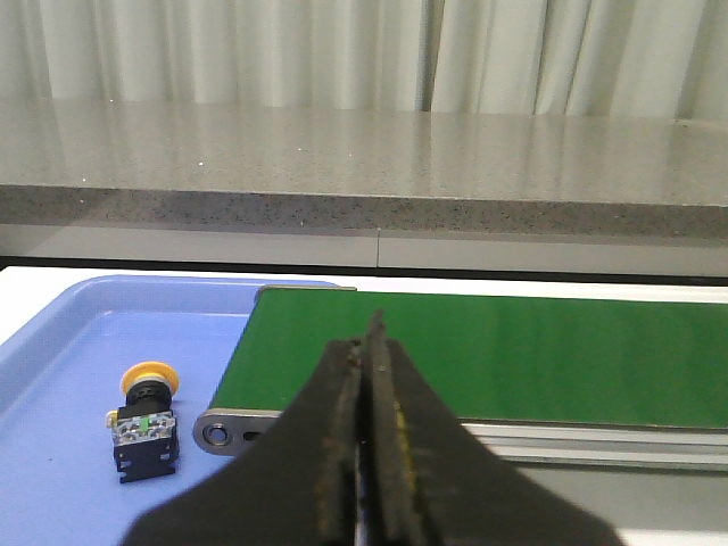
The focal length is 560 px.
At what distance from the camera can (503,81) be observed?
112.8 centimetres

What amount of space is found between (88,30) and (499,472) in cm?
121.7

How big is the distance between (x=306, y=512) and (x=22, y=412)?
0.42 m

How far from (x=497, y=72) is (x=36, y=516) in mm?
1052

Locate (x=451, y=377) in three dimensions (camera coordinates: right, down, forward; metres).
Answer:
(0.053, 0.079, 0.343)

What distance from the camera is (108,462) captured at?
0.36 metres

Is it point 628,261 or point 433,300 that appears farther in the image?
point 628,261

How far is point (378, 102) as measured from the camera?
1.15 metres

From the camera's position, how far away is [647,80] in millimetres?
1137

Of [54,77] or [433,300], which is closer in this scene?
[433,300]

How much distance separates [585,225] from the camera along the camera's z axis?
1.986 ft

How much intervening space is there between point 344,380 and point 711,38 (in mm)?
1297

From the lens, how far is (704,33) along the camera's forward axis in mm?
1104

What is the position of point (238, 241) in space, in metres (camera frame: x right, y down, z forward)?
(-0.142, -0.007, 0.626)

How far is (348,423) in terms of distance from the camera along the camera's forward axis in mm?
86

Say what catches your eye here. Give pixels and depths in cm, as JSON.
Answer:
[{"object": "green conveyor belt", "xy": [512, 358], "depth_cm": 36.3}, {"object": "blue tray", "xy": [68, 342], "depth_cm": 47.6}, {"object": "button", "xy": [143, 420], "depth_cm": 35.2}]

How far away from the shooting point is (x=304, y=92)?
1.13 m

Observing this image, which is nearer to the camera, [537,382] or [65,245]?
[537,382]
